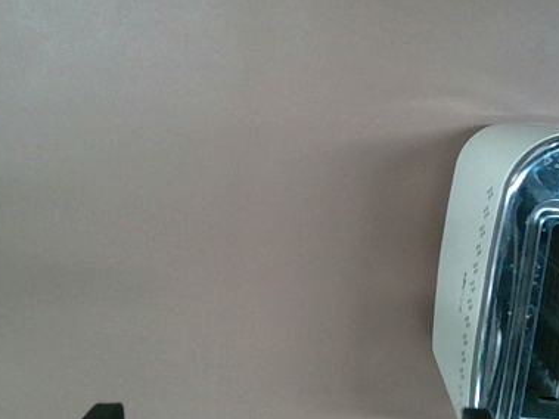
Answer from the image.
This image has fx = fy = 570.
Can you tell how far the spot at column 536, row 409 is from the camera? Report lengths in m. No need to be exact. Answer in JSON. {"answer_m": 0.37}
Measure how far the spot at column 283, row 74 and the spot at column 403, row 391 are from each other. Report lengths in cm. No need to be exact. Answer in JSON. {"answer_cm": 33}
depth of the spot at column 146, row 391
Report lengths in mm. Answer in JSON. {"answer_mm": 587}
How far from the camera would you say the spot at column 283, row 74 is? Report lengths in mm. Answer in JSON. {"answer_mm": 514}
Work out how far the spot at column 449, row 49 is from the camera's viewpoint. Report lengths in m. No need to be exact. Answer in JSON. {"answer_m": 0.49}
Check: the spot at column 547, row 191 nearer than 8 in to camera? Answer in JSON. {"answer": false}
